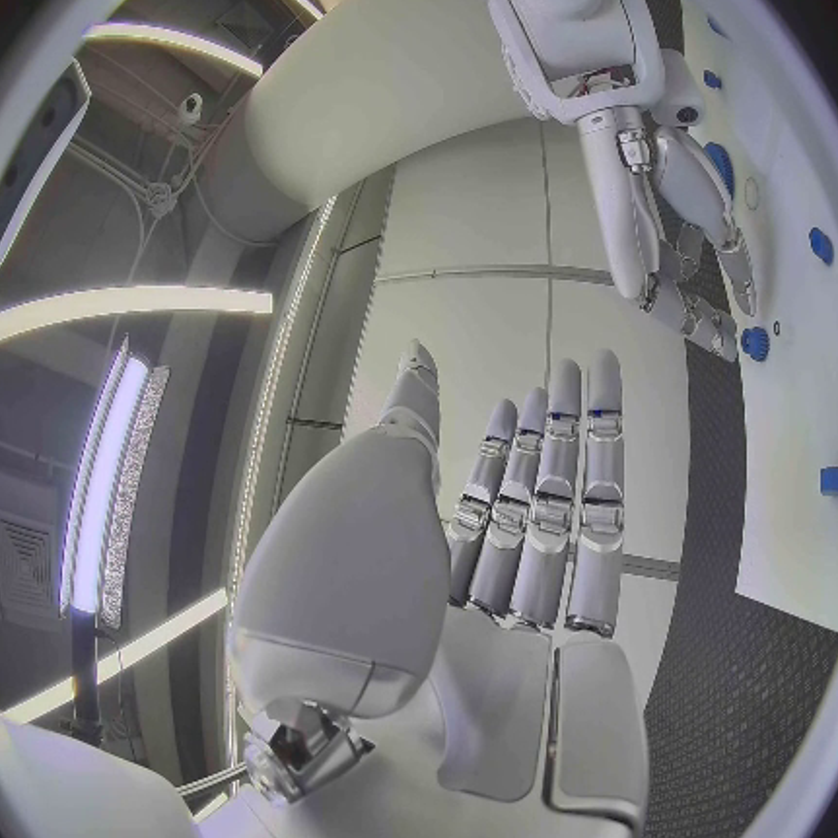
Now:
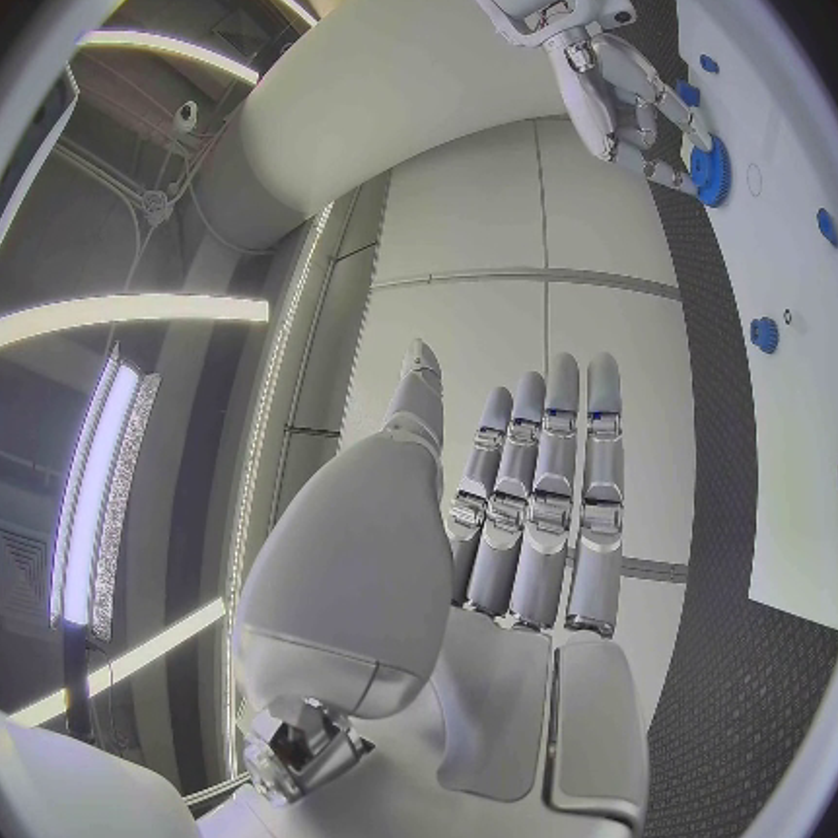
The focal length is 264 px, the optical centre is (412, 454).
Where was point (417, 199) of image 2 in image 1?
[421, 193]
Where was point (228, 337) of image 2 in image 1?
[231, 329]
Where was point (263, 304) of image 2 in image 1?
[267, 296]
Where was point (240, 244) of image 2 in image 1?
[243, 236]
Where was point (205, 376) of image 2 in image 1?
[208, 367]
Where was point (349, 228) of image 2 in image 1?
[352, 221]
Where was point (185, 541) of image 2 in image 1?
[188, 532]
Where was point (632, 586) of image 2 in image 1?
[629, 582]
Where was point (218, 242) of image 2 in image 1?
[222, 234]
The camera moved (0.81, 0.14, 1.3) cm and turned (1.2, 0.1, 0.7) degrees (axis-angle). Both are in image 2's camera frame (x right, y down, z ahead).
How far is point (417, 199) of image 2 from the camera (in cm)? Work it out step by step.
Match in image 1: (421, 193)
Lens distortion: small
With the camera's turn undone = (421, 193) rotated by (-1.2, -0.1, -0.7) degrees = (417, 204)
Parallax in y = 204 - 199 = 5 px, too small to triangulate
Depth by eye ≈ 123.4 cm
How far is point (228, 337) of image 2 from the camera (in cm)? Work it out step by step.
Match in image 1: (231, 329)
Lens distortion: too large to triangulate
Depth by eye ≈ 150.7 cm
